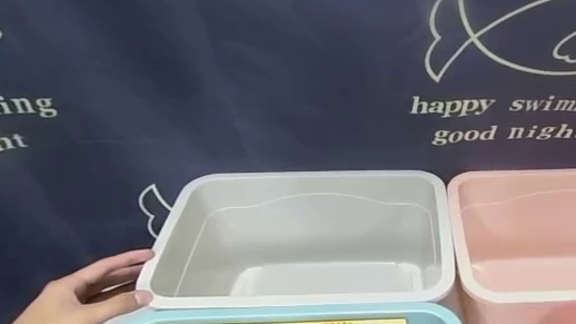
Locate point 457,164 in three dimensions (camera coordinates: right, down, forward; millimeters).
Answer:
(204, 0, 621)

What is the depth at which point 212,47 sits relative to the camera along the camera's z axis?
57.3cm

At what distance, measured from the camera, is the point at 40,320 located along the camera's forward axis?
0.506m

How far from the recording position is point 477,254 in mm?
700

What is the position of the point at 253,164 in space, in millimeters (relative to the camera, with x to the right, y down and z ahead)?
(-39, 4, 672)

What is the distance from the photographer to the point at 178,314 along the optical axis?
525mm

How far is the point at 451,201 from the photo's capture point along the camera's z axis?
0.591m

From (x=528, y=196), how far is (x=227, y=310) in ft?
1.303

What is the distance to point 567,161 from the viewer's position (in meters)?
0.591

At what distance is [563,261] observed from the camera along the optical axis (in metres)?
0.663

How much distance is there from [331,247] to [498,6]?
1.433 feet

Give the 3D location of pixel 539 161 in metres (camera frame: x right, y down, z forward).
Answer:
(0.303, -0.006, 0.598)

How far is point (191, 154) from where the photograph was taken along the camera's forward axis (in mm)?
685

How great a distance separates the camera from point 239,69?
0.586 m
